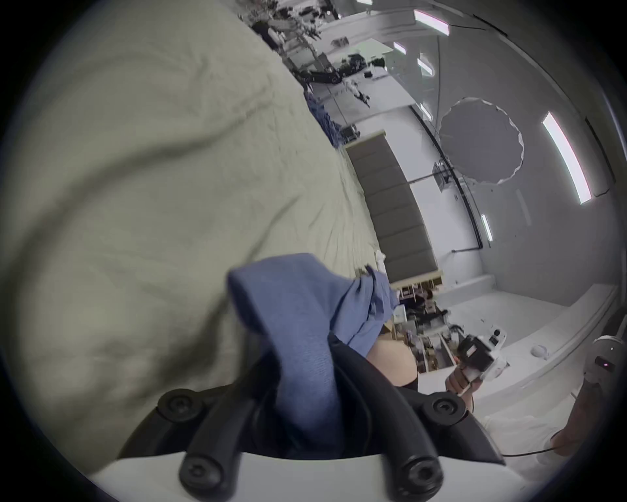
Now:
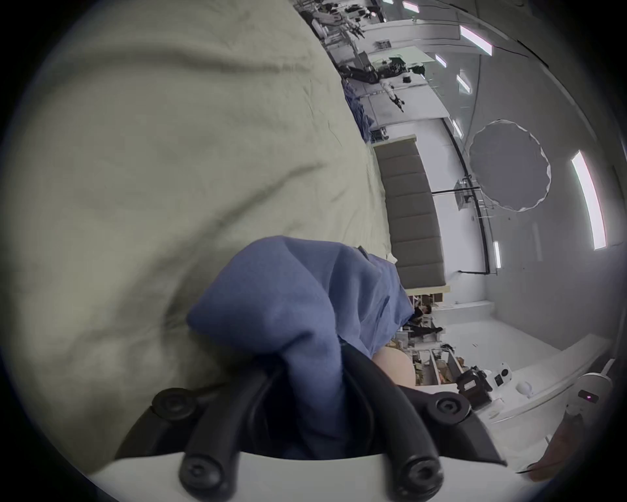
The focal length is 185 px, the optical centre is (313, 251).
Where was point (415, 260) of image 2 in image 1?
[404, 252]
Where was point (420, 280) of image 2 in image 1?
[413, 270]
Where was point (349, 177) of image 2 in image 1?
[323, 195]
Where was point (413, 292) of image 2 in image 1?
[410, 281]
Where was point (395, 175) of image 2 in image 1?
[371, 173]
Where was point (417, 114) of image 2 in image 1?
[384, 106]
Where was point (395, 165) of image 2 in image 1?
[369, 163]
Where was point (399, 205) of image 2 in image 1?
[379, 201]
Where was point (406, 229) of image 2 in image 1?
[390, 223]
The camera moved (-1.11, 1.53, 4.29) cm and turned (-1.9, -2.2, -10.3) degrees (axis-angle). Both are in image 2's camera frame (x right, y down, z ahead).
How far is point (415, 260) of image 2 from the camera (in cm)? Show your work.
Same point in image 1: (404, 252)
Lens distortion: too large to triangulate
Estimated depth: about 107.3 cm
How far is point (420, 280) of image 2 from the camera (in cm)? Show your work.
Same point in image 1: (413, 270)
Lens distortion: too large to triangulate
Estimated depth: about 103.9 cm
